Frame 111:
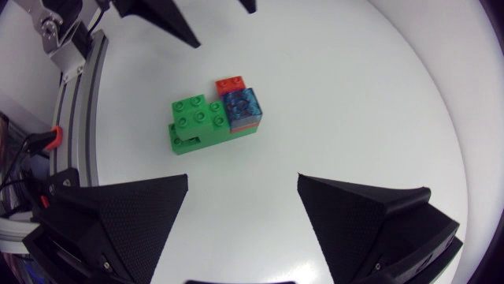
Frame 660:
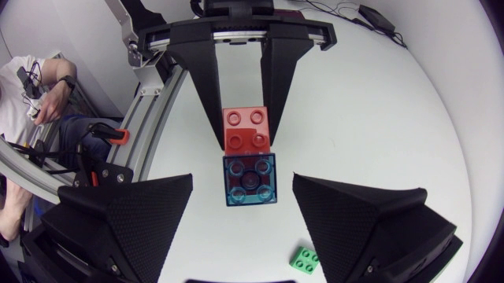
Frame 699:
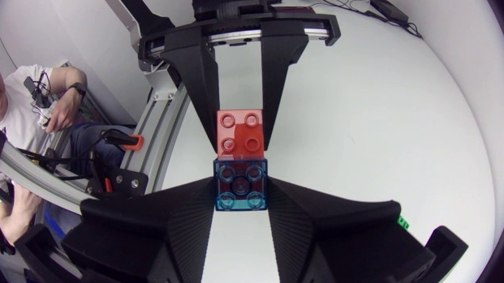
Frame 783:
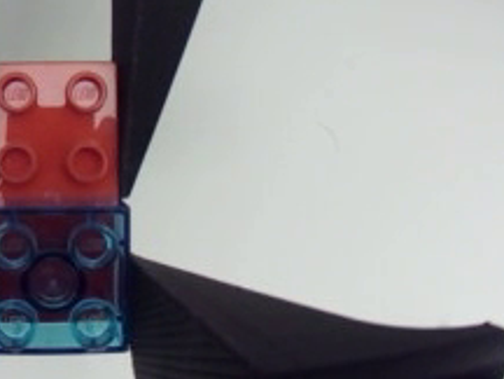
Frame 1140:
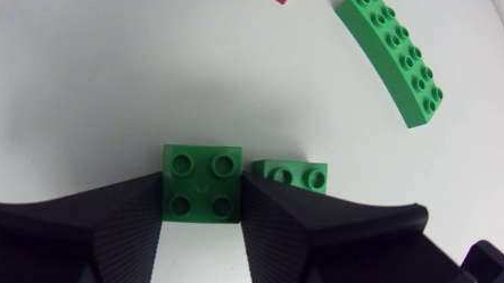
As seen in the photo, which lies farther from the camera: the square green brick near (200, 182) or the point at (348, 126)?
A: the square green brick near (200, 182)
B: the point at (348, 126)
B: the point at (348, 126)
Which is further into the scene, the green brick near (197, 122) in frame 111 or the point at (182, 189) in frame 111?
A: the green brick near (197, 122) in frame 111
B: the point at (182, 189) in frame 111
A: the green brick near (197, 122) in frame 111
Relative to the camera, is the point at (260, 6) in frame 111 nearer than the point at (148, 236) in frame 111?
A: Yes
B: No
B: No
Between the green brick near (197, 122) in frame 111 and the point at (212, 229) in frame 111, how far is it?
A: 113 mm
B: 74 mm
A: 113 mm
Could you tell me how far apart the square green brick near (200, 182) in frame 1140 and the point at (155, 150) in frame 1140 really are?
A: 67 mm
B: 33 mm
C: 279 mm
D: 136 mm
B: 33 mm
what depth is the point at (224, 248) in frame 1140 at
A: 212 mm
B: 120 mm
B: 120 mm
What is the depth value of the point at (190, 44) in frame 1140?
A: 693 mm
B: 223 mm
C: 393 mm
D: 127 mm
D: 127 mm
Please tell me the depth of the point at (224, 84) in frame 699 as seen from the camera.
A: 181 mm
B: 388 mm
B: 388 mm
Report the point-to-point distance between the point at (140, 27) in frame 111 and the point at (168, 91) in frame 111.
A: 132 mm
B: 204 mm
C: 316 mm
B: 204 mm
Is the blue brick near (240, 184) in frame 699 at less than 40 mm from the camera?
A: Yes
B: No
B: No
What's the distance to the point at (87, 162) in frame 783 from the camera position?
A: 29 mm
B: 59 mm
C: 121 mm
C: 121 mm
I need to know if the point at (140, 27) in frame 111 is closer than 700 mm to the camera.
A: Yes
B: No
A: Yes
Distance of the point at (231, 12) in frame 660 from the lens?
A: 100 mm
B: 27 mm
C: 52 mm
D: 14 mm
A: 100 mm
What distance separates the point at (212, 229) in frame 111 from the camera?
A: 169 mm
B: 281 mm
A: 169 mm
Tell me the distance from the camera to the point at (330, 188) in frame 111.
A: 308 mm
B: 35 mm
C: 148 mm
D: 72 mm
D: 72 mm
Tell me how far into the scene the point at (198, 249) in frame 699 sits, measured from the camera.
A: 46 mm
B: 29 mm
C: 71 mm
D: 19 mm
C: 71 mm
